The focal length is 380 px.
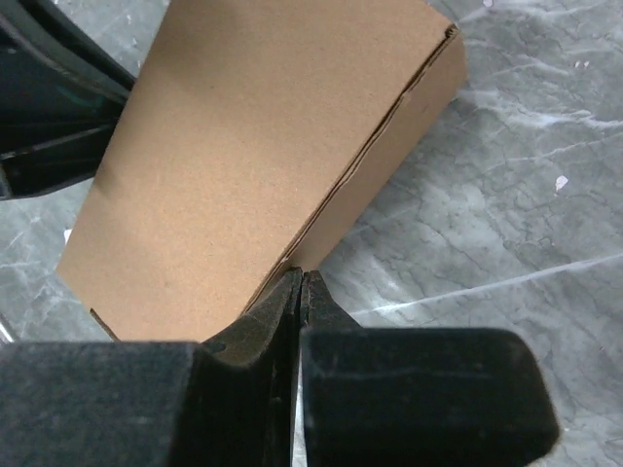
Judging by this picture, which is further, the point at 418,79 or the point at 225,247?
the point at 225,247

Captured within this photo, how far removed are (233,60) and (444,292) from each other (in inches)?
5.05

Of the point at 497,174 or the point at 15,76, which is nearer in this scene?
the point at 15,76

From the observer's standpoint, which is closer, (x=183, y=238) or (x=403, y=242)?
(x=183, y=238)

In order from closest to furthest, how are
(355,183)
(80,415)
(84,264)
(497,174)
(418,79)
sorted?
(80,415) → (418,79) → (355,183) → (497,174) → (84,264)

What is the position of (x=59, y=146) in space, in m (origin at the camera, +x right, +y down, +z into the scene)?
(-0.101, -0.033, 0.148)

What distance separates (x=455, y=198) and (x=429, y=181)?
13 mm

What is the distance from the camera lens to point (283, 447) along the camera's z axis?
0.078 meters

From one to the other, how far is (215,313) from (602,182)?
154 mm

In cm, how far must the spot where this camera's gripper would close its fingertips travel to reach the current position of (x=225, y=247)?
3.4

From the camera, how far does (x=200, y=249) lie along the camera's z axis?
14.4 cm

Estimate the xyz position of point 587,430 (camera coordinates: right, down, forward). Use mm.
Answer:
(115, 85, 162)

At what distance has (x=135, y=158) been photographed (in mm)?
152

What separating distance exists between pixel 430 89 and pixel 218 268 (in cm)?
9.6

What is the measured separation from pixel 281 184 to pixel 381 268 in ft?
0.248

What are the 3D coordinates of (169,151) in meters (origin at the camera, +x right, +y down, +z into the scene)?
(-0.056, -0.030, 0.144)

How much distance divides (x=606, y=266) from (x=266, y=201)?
133 mm

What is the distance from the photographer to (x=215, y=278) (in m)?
0.143

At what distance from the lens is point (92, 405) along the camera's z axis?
3.0 centimetres

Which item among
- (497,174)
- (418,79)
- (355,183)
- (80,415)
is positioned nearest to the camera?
(80,415)

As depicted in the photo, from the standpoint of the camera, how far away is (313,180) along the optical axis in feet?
0.399

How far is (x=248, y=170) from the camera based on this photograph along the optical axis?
0.131 m

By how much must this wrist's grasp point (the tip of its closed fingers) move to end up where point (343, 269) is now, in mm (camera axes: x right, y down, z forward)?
(15, 2, 38)

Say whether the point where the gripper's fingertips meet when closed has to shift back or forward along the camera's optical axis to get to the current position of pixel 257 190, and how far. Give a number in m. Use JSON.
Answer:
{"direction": "back", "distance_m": 0.019}

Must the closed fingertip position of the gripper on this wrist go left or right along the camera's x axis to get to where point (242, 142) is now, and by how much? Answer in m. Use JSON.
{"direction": "left", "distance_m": 0.023}

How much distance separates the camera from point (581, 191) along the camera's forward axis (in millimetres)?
146

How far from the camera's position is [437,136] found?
0.160m
